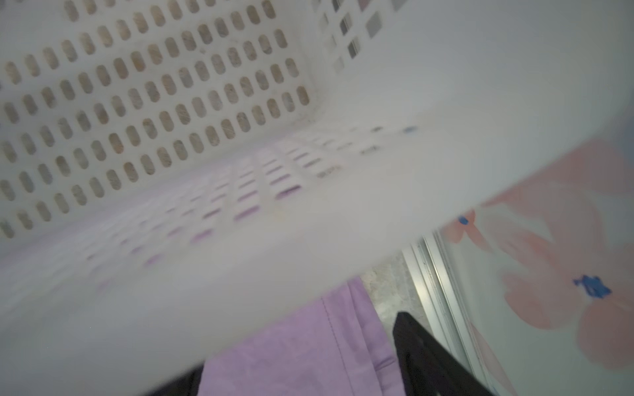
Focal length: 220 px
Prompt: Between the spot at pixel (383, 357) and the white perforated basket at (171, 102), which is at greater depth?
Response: spot at pixel (383, 357)

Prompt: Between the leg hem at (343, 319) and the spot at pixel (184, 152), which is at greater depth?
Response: leg hem at (343, 319)

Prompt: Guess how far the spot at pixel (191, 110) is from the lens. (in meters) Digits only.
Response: 0.124

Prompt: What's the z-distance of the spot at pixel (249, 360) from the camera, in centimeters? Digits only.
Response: 14.2

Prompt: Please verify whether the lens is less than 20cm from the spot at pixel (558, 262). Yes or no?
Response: yes

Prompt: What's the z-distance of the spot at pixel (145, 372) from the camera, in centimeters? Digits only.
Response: 3.8

